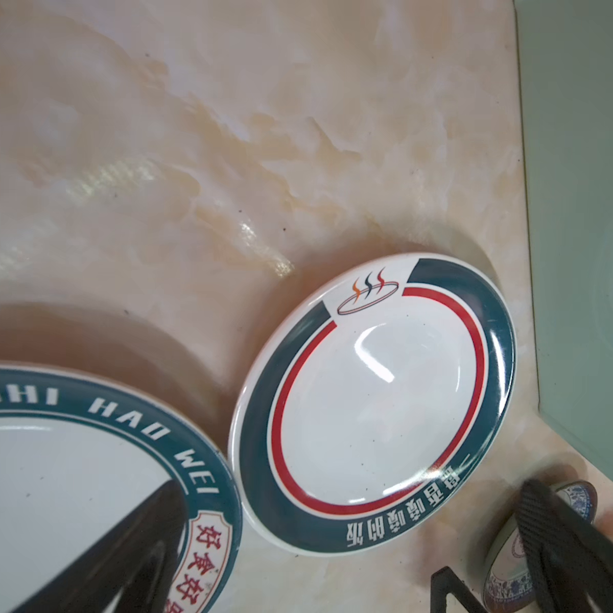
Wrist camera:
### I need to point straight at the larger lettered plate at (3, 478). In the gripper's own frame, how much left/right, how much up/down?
left: 0.14 m, down: 0.03 m

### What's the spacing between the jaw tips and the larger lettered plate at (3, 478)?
approx. 0.14 m

